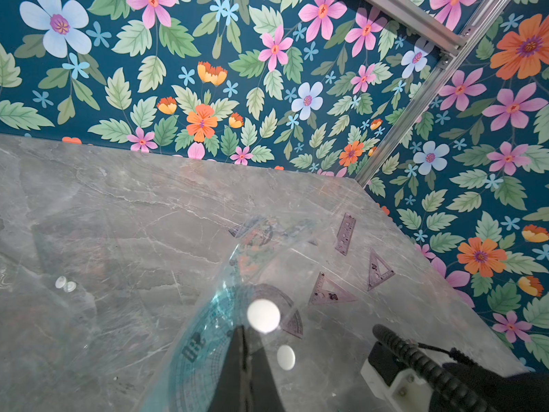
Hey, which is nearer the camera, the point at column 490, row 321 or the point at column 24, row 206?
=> point at column 24, row 206
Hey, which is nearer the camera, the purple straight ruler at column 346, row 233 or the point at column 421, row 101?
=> purple straight ruler at column 346, row 233
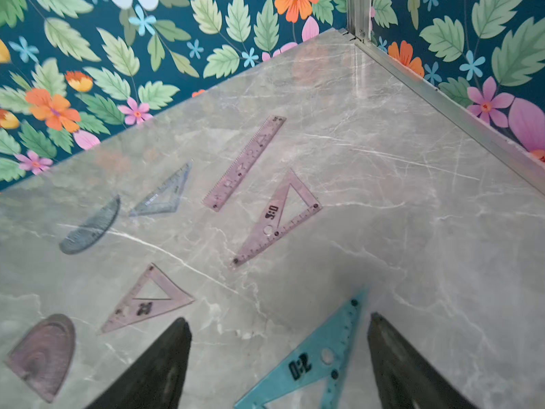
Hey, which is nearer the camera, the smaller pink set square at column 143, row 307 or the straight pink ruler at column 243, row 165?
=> smaller pink set square
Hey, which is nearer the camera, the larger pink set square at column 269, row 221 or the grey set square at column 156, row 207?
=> larger pink set square
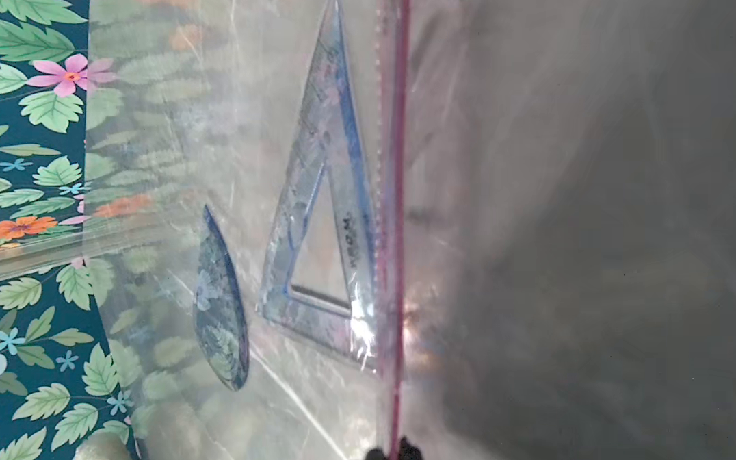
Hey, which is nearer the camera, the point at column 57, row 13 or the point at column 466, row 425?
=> point at column 466, row 425
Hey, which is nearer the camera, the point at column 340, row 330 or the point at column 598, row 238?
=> point at column 598, row 238
